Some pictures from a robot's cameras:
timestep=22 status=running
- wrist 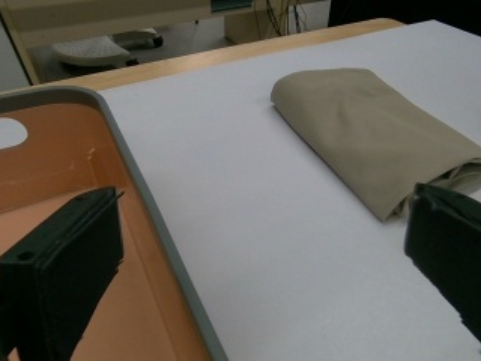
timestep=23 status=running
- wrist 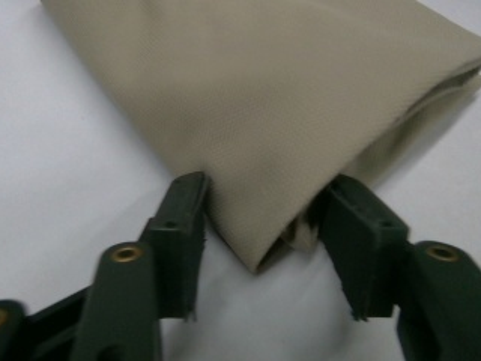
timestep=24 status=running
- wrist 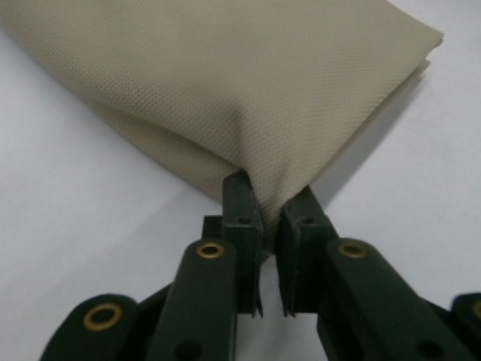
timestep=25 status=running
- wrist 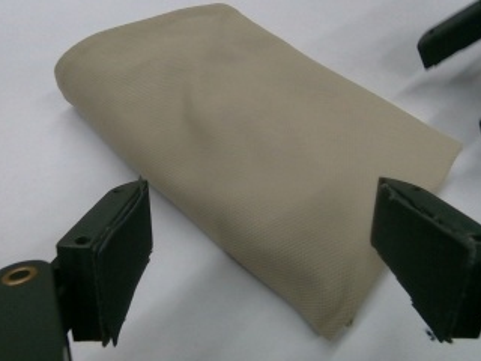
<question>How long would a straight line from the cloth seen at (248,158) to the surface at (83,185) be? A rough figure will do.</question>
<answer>roughly 9 centimeters</answer>
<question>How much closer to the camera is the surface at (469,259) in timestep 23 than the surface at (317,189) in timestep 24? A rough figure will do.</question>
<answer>6 centimeters</answer>
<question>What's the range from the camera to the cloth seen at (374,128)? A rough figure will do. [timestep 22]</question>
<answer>roughly 29 centimeters</answer>
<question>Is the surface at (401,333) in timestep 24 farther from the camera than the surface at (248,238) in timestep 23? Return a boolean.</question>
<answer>false</answer>
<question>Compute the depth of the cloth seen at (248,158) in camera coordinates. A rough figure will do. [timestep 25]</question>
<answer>roughly 16 centimeters</answer>
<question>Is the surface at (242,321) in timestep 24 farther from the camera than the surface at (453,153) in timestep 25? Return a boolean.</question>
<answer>false</answer>
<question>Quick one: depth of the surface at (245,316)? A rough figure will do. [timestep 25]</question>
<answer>roughly 13 centimeters</answer>
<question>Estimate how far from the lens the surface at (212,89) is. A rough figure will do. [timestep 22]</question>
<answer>roughly 40 centimeters</answer>
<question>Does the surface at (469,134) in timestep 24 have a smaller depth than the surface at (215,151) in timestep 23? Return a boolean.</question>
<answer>false</answer>
